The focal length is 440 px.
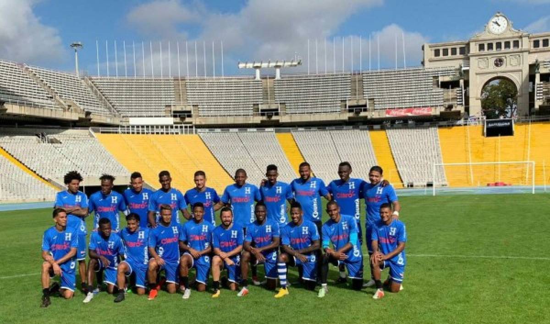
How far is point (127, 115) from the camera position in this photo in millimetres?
45781

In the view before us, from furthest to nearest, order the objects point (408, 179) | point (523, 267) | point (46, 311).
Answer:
point (408, 179), point (523, 267), point (46, 311)

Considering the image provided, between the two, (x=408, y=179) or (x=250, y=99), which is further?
(x=250, y=99)

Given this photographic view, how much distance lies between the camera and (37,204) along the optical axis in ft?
85.2

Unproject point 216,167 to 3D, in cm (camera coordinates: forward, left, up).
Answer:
(3900, 515, -46)

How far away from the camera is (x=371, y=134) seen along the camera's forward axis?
43.9 m

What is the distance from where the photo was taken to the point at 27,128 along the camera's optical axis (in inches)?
1422

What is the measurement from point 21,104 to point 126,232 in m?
32.8

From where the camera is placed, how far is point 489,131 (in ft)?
134

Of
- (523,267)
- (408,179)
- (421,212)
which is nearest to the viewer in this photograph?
(523,267)

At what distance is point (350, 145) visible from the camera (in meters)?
42.4

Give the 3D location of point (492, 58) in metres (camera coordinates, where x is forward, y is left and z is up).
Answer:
(52.38, -25.69, 12.29)

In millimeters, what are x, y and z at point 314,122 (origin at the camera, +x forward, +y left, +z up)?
(47594, -4216, 4216)

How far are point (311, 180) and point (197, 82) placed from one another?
43.7 m

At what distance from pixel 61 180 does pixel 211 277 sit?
26588 millimetres

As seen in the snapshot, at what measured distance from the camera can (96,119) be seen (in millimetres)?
40688

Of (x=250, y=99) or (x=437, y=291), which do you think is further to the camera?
(x=250, y=99)

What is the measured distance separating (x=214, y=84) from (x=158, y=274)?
44387 millimetres

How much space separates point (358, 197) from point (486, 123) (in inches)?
1525

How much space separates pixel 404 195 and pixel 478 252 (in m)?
18.3

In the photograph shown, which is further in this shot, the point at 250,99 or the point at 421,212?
the point at 250,99

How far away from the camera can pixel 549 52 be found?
168 ft

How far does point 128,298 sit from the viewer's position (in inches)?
257
